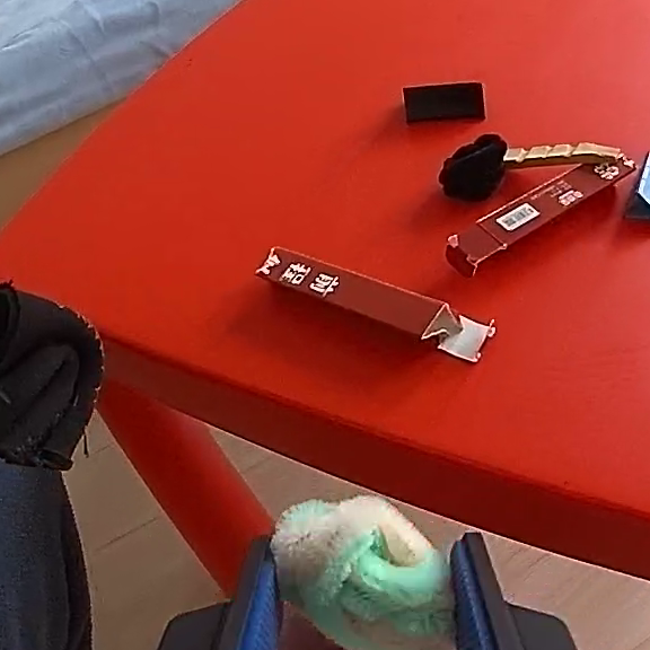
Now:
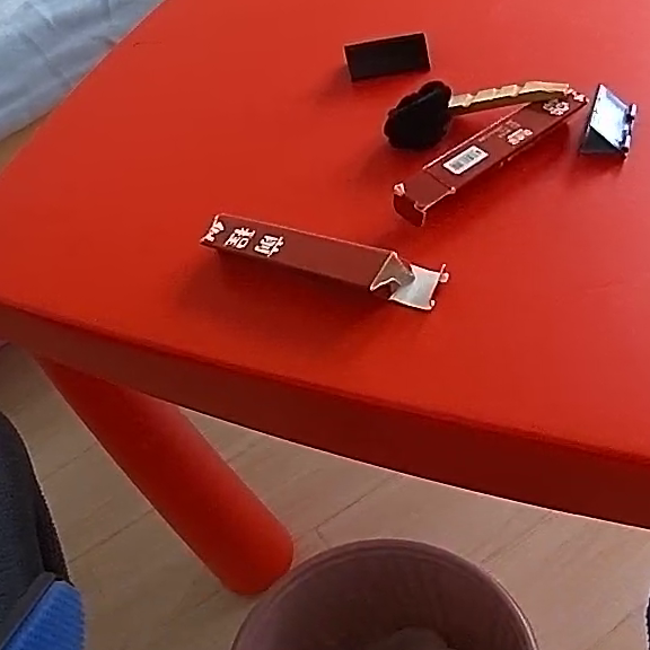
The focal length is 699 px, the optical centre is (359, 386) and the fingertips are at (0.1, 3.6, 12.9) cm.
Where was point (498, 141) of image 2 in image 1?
[550, 201]
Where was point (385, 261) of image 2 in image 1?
[437, 311]
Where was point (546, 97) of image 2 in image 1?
[597, 160]
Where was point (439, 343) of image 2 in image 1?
[482, 394]
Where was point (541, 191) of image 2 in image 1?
[587, 253]
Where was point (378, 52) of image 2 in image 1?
[435, 97]
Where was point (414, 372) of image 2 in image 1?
[456, 421]
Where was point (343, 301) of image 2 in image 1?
[393, 345]
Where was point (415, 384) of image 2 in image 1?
[457, 432]
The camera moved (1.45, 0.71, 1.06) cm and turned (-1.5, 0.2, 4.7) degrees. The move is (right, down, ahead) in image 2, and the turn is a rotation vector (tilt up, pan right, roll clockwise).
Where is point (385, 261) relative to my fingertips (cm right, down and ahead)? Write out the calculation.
Match in image 1: (437, 311)
Lens distortion: small
Without the rotation = (437, 311) rotated by (1.5, -0.2, -4.7) degrees = (428, 286)
Disparity in x = 428 − 385 = 43 px
Pixels from centre = 428 − 359 = 69 px
Depth = (focal length × move right − pixels from centre × move ahead) / disparity = (699 × 1.45 − 69 × 1.06) / 43 = (1013.55 − 73.14) / 43 = 940.41 / 43 = 21.9 cm
Right of the camera = (x − centre x) × depth / focal length = (385 − 359) × 21.9 / 699 = 0.8 cm
Down from the camera = (y − centre y) × depth / focal length = (261 − 386) × 21.9 / 699 = -3.9 cm
Offset = (right, down, depth) − fingertips = (0.8, -3.9, 21.9) − (0.1, 3.6, 12.9) = (0.7, -7.5, 9.0) cm
Between the fingers? no
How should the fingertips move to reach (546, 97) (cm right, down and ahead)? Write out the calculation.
Match in image 1: (597, 160)
Lens distortion: noticeable, but triangulation still works here
Without the rotation = (597, 160) rotated by (1.5, -0.2, -4.7) degrees = (576, 121)
Disparity in x = 576 − 546 = 30 px
Pixels from centre = 576 − 359 = 217 px
Depth = (focal length × move right − pixels from centre × move ahead) / disparity = (699 × 1.45 − 217 × 1.06) / 30 = (1013.55 − 230.02) / 30 = 783.53 / 30 = 26.1 cm
Right of the camera ≈ 7.6 cm
Down from the camera ≈ -11.8 cm
Offset = (right, down, depth) − fingertips = (7.6, -11.8, 26.1) − (0.1, 3.6, 12.9) = (7.5, -15.4, 13.2) cm
Between the fingers? no
